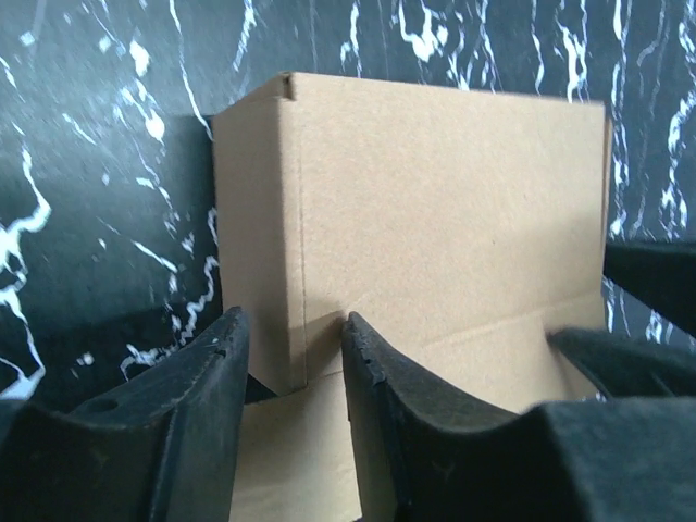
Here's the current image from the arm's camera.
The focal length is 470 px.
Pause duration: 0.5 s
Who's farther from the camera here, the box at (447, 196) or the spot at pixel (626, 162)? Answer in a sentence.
Of the box at (447, 196) and the spot at pixel (626, 162), the one sitting further away is the spot at pixel (626, 162).

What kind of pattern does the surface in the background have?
Marble-like veins

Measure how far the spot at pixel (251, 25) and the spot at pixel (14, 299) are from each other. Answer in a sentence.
The Euclidean distance from the spot at pixel (251, 25) to the spot at pixel (14, 299) measures 0.125 m.

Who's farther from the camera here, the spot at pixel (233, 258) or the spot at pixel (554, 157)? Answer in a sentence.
Looking at the spot at pixel (233, 258) and the spot at pixel (554, 157), the one further back is the spot at pixel (554, 157).

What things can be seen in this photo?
A cardboard box, dark gripper fingers and a marbled surface are in view.

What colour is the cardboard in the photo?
The cardboard is light brown.

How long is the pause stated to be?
0.5 s

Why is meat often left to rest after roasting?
Resting helps the meat keep its juices when it is sliced.

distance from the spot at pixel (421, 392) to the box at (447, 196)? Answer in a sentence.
From the spot at pixel (421, 392) to the box at (447, 196) it is 0.099 m.

